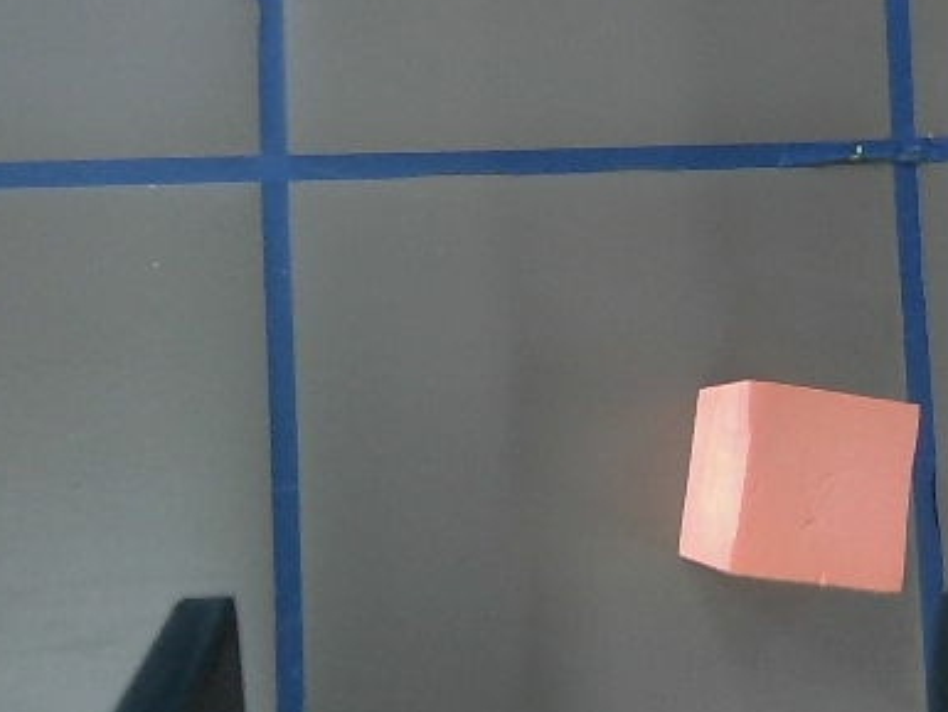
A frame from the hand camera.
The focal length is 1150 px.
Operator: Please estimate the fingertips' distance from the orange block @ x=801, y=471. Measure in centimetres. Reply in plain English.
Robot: Approximately 22.7 centimeters.
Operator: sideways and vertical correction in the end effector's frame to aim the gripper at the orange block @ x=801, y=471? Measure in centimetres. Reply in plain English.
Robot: It's 8.0 centimeters to the right and 4.3 centimeters down in the gripper's frame.
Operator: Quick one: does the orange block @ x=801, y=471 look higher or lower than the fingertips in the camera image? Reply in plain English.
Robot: In the camera image, the orange block @ x=801, y=471 appears higher than the fingertips.
